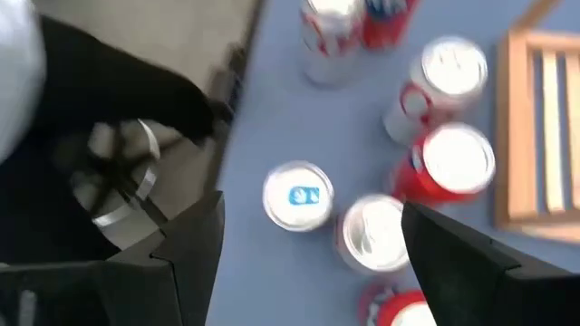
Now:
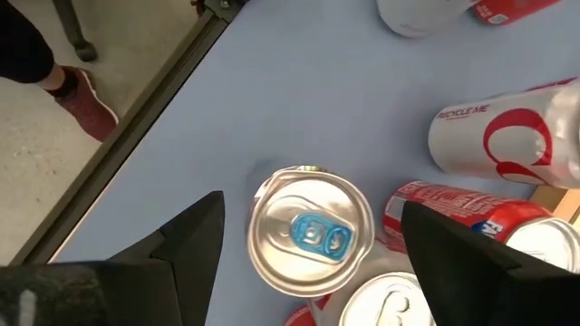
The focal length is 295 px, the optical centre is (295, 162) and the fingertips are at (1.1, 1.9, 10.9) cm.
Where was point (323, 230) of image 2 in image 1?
[304, 193]
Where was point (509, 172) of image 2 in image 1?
[428, 122]
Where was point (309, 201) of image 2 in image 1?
[294, 182]
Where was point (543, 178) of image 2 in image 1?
[441, 114]
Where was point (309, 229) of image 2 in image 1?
[299, 194]
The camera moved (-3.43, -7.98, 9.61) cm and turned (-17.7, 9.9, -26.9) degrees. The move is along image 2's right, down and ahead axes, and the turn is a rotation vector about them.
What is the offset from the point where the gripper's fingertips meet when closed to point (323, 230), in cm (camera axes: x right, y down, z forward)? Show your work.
In image 1: (304, 193)
Lens distortion: small
With the camera's turn undone = (304, 193) rotated by (17.7, -9.9, 26.9) degrees = (260, 93)
Disparity in y = 93 - 230 = -137 px
Pixels from centre = 93 - 162 = -69 px
Depth = (focal length * move down - pixels from centre * move ahead) / disparity = (295 * (-7.98) - (-69) * 9.61) / (-137) = (-2354.1 - (-663.09)) / (-137) = -1691.01 / (-137) = 12.3 cm
Right of the camera = (x - centre x) * depth / focal length = (323 - 295) * 12.3 / 295 = 1.2 cm
Down from the camera = (y - centre y) * depth / focal length = (230 - 162) * 12.3 / 295 = 2.8 cm
Offset = (right, down, depth) - fingertips = (1.2, 2.8, 12.3) - (1.1, 1.9, 10.9) = (0.1, 0.9, 1.4) cm
Would the fingertips close on that exact spot? maybe
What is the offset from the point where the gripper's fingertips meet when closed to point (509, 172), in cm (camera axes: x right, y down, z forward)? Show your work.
In image 1: (428, 122)
Lens distortion: small
With the camera's turn undone = (428, 122) rotated by (17.7, -9.9, 26.9) degrees = (402, 87)
Disparity in x = 402 - 509 = -107 px
Pixels from centre = 402 - 295 = 107 px
Depth = (focal length * move right - pixels from centre * move ahead) / disparity = (295 * (-3.43) - 107 * 9.61) / (-107) = (-1011.85 - 1028.27) / (-107) = -2040.12 / (-107) = 19.1 cm
Right of the camera ≈ 14.1 cm
Down from the camera ≈ 0.6 cm
Offset = (right, down, depth) - fingertips = (14.1, 0.6, 19.1) - (1.1, 1.9, 10.9) = (13.0, -1.3, 8.2) cm
Would the fingertips close on that exact spot? no
